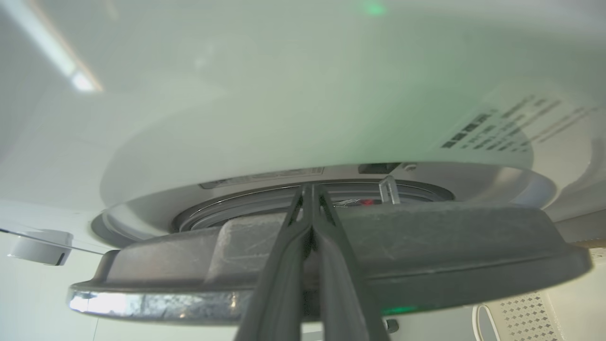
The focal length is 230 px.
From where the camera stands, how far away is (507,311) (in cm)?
38.7

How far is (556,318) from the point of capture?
1.203ft

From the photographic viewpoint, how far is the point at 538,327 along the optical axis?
1.219ft
